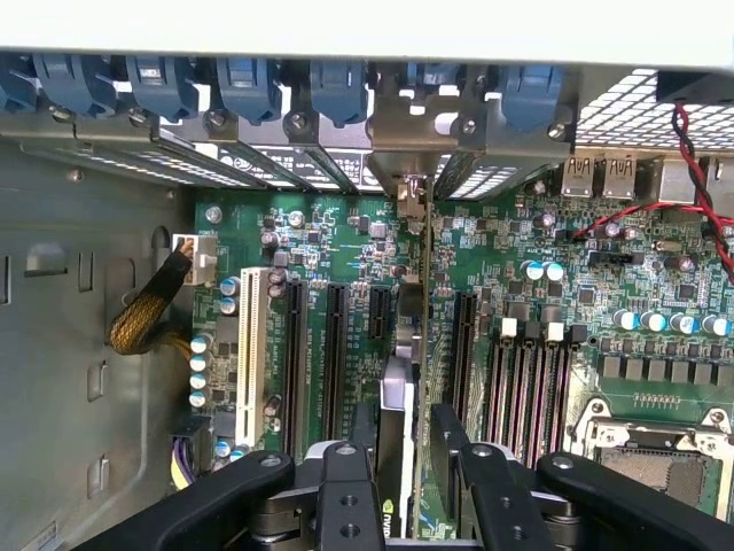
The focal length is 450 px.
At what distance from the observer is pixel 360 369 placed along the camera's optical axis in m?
0.224

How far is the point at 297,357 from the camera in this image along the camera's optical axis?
22.0 cm

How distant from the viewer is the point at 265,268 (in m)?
0.219

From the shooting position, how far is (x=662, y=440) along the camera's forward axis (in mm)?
214

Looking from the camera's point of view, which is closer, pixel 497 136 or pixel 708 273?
pixel 497 136

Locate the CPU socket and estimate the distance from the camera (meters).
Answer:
[661,459], 0.215 meters

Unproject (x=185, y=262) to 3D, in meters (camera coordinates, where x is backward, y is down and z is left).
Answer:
(-0.181, -0.007, 0.073)

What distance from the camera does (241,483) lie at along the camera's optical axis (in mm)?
91

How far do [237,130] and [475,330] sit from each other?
14.9cm

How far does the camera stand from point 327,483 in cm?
9.0

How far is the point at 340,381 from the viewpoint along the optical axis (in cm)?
22.2

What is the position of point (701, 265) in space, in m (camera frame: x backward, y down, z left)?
(-0.209, -0.007, -0.157)

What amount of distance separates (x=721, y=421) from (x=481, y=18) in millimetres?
237

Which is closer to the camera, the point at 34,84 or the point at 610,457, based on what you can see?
the point at 34,84

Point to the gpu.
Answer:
[398,442]

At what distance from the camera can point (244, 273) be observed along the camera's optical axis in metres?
0.212

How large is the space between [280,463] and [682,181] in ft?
0.612

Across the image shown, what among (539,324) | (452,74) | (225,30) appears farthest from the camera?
(539,324)

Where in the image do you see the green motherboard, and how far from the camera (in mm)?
[596,287], 213 mm

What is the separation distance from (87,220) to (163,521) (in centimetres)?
12.4
